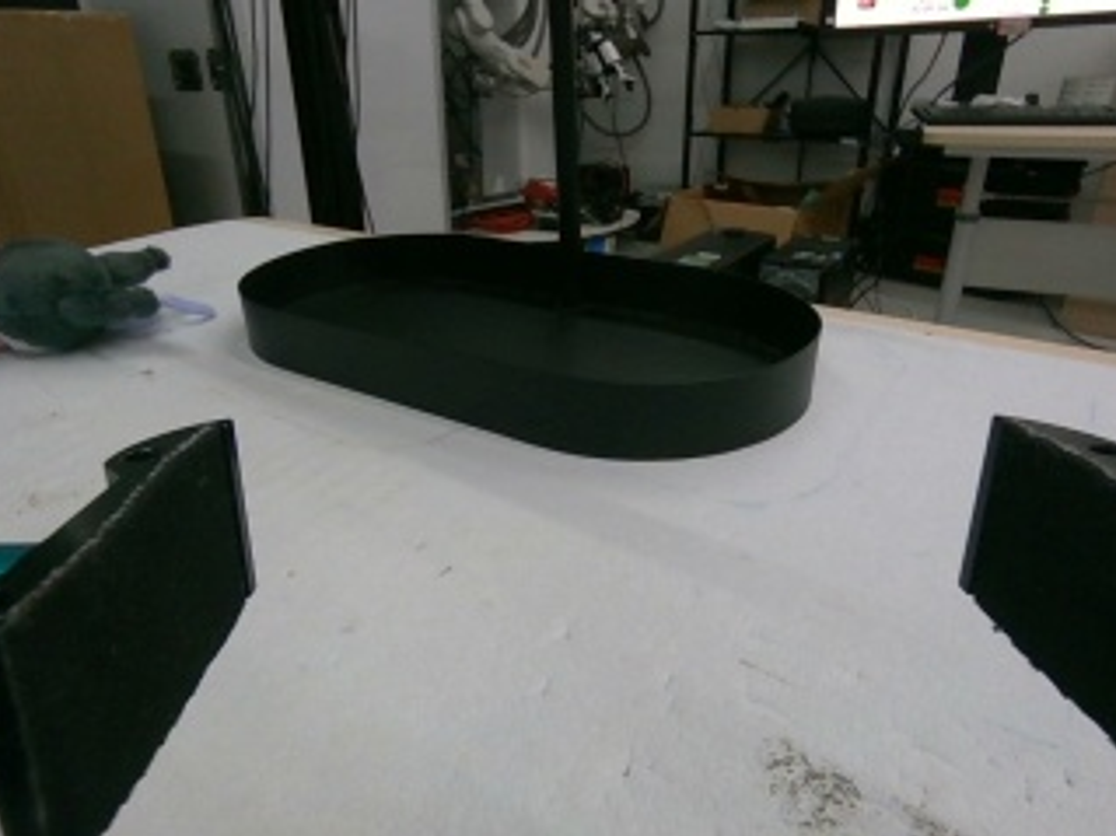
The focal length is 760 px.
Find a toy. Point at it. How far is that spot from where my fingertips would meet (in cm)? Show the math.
Where the fingertips would meet: pixel (584, 462), depth ≈ 11.2 cm
Toy: pixel (43, 288), depth ≈ 36.6 cm
Ahead = object depth - fingertip depth = 36.6 - 11.2 = 25.4 cm
Right of the fingertips ≈ -24.2 cm
Down from the fingertips ≈ -6.9 cm
Total distance = sqrt(ahead^2 + right^2 + down^2) = sqrt(25.4^2 + (-24.2)^2 + (-6.9)^2) = 35.8 cm
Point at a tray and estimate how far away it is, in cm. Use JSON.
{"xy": [537, 341], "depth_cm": 37.9}
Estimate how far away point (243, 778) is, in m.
0.15
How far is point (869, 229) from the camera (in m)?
2.63
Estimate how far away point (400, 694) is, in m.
0.17
